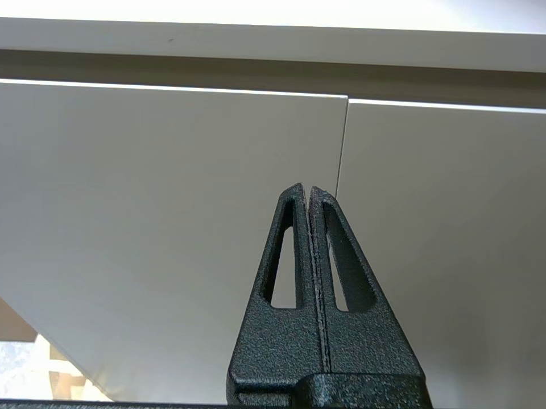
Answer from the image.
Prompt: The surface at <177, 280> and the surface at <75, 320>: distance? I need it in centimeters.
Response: 24.6 centimeters

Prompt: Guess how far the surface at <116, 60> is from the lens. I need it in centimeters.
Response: 26.7 centimeters

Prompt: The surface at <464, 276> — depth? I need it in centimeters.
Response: 38.0 centimeters

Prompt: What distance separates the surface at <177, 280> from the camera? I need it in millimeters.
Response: 463 millimeters

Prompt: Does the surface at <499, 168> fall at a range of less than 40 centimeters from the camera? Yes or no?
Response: yes

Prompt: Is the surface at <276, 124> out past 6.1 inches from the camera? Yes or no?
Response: yes

